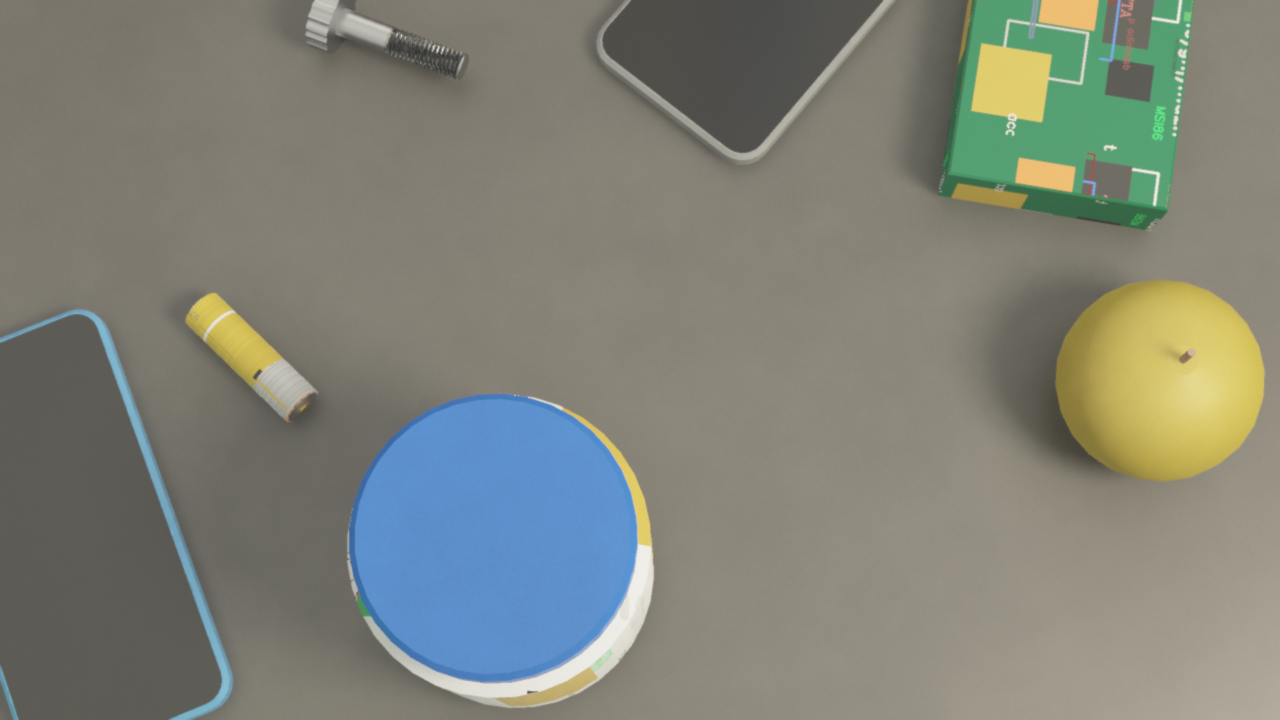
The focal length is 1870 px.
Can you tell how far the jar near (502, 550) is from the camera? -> ~0.526 meters.
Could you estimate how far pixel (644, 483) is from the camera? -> ~0.627 meters.
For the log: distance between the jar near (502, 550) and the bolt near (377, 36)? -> ~0.212 meters.
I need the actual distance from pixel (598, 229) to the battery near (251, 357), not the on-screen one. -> ~0.126 meters.
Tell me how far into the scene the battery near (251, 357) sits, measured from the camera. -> ~0.625 meters.
